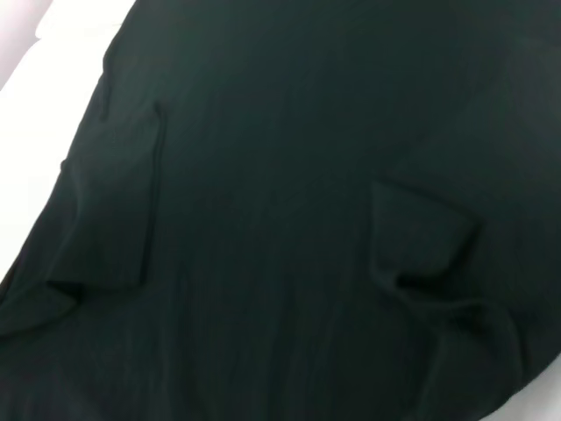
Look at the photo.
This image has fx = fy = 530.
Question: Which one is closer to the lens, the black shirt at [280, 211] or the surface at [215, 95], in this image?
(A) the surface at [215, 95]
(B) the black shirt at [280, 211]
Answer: (B)

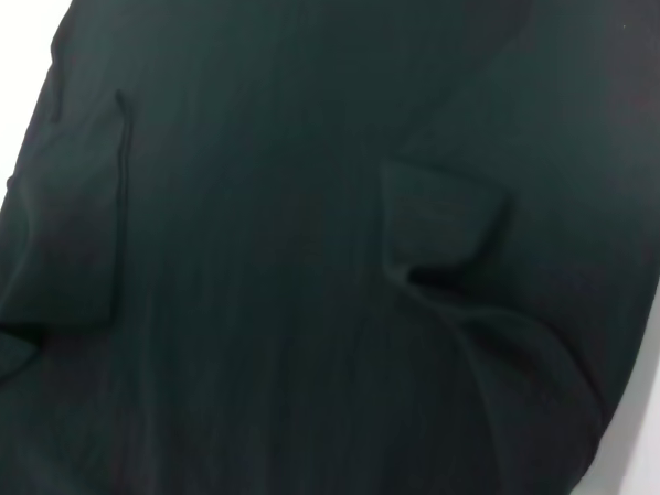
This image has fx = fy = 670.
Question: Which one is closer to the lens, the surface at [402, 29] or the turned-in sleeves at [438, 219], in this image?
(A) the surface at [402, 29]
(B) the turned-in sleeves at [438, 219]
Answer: (B)

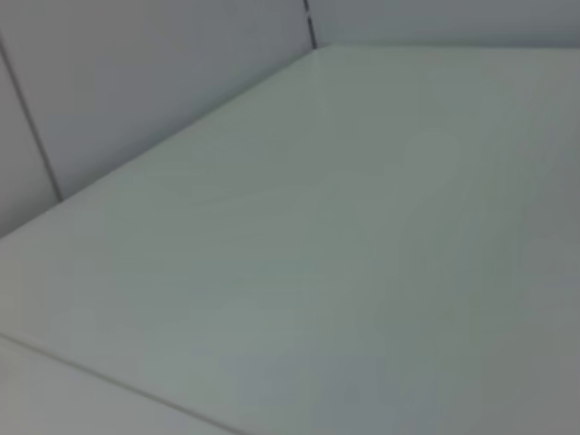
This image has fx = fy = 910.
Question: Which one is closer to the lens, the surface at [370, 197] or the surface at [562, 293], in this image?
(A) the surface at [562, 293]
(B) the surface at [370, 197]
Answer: (A)

